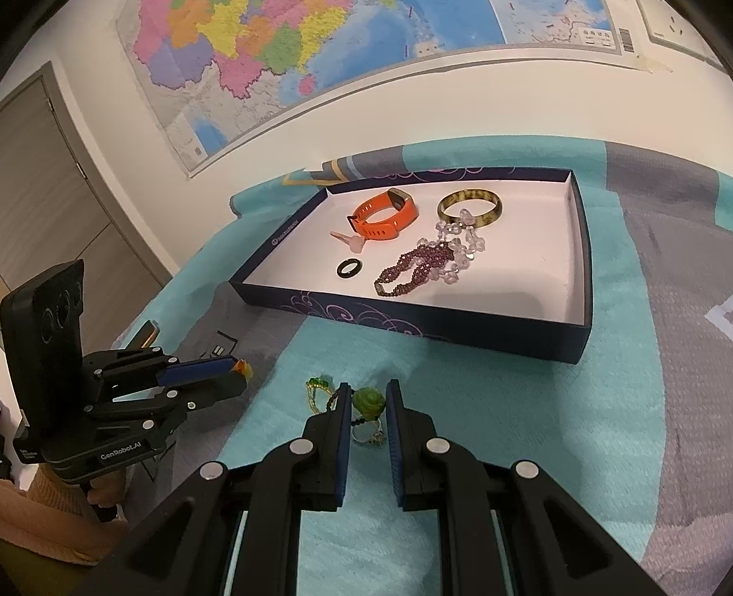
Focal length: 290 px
The nearer to the camera, of the surface at (592, 245) and the surface at (409, 522), is the surface at (409, 522).
In camera coordinates, the surface at (400, 518) has a depth of ten centimetres.
Given the surface at (304, 124) and the surface at (264, 276), the farther one from the lens is the surface at (304, 124).
The surface at (569, 304) lies at roughly fifteen centimetres from the camera.
The distance between the camera and the surface at (342, 261) comes out to twenty-seven centimetres.
